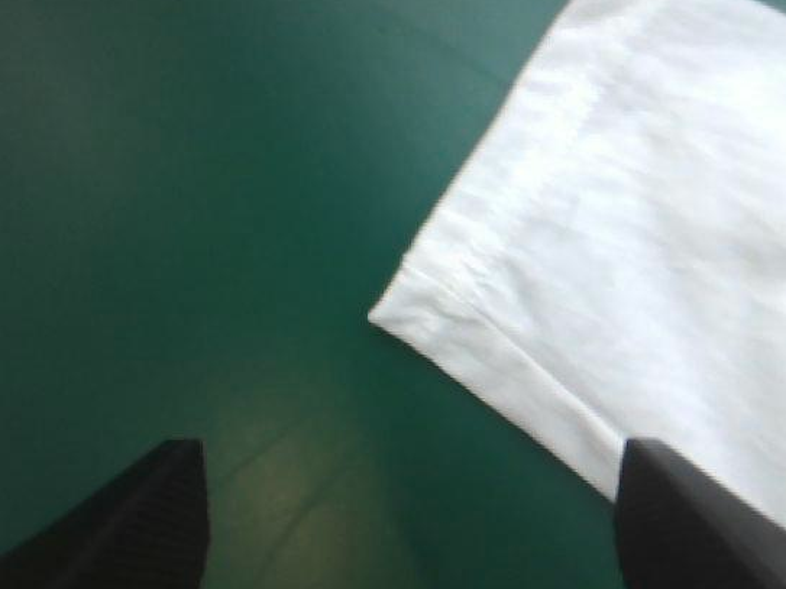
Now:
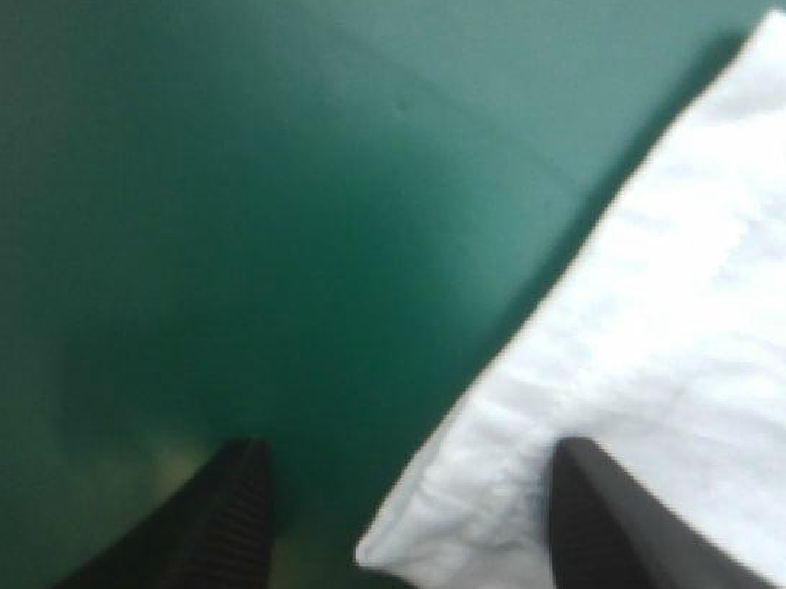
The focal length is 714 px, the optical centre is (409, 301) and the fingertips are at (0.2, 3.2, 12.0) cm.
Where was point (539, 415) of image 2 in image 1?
[481, 219]
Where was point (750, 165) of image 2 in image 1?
[603, 49]
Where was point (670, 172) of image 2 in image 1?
[552, 58]
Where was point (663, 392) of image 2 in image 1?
[564, 202]
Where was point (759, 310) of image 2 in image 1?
[619, 144]
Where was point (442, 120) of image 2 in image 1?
[410, 36]
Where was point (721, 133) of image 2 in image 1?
[583, 31]
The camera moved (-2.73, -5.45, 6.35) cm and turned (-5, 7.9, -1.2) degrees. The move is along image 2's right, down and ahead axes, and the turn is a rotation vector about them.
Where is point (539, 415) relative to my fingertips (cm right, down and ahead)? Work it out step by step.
In image 1: (481, 219)
Lens distortion: small
With the camera's turn undone = (481, 219) rotated by (5, -7.9, 1.2) degrees = (385, 156)
Disparity in y = 156 - 415 = -259 px
Pixels from centre = 156 - 301 = -145 px
Depth = (focal length · move down - pixels from centre · move ahead) / disparity = (714 · (-5.45) - (-145) · 6.35) / (-259) = (-3891.3 - (-920.75)) / (-259) = -2970.55 / (-259) = 11.5 cm
Right of the camera = (x - centre x) · depth / focal length = (539 - 409) · 11.5 / 714 = 2.1 cm
Down from the camera = (y - centre y) · depth / focal length = (415 - 301) · 11.5 / 714 = 1.8 cm
Offset = (right, down, depth) - fingertips = (2.1, 1.8, 11.5) - (0.2, 3.2, 12.0) = (1.9, -1.4, -0.5) cm
If I closed now, would that point be between the fingertips? maybe
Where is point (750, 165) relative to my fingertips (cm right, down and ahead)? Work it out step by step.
In image 1: (603, 49)
Lens distortion: small
With the camera's turn undone = (603, 49) rotated by (5, -7.9, 1.2) degrees = (511, -12)
Disparity in x = 511 - 750 = -239 px
Pixels from centre = 511 - 409 = 102 px
Depth = (focal length · move right - pixels from centre · move ahead) / disparity = (714 · (-2.73) - 102 · 6.35) / (-239) = (-1949.22 - 647.7) / (-239) = -2596.92 / (-239) = 10.9 cm
Right of the camera = (x - centre x) · depth / focal length = (750 - 409) · 10.9 / 714 = 5.2 cm
Down from the camera = (y - centre y) · depth / focal length = (165 - 301) · 10.9 / 714 = -2.1 cm
Offset = (right, down, depth) - fingertips = (5.2, -2.1, 10.9) - (0.2, 3.2, 12.0) = (5.0, -5.3, -1.1) cm
If I closed now, would that point be between the fingertips? no
